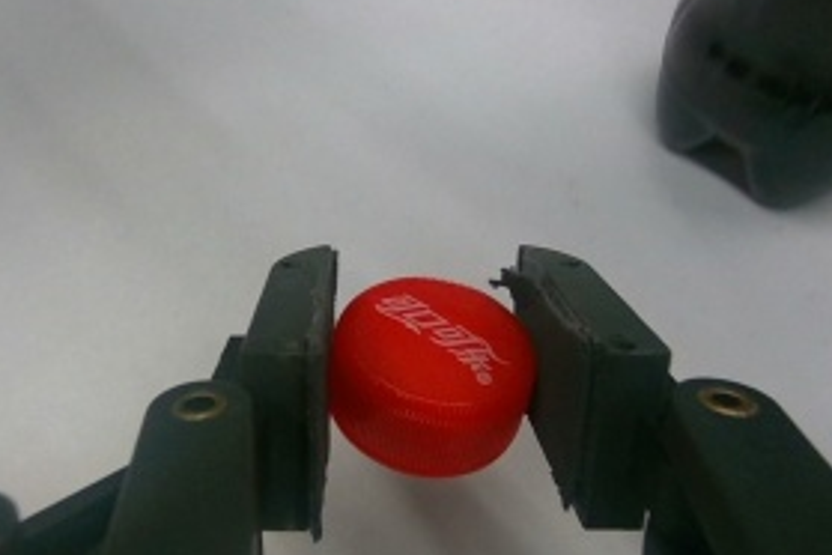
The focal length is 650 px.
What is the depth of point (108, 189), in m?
0.175
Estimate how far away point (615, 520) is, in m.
0.076
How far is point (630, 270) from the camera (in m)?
0.147
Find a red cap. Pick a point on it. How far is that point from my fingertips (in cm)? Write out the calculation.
Where the fingertips would meet: pixel (420, 299), depth: about 11.2 cm
Red cap: pixel (433, 362), depth: about 8.0 cm
Forward = object depth - fingertip depth = 8.0 - 11.2 = -3.2 cm
Right of the fingertips: about -0.1 cm
Down from the fingertips: about 0.6 cm
Total distance = sqrt(forward^2 + right^2 + down^2) = sqrt((-3.2)^2 + (-0.1)^2 + 0.6^2) = 3.3 cm
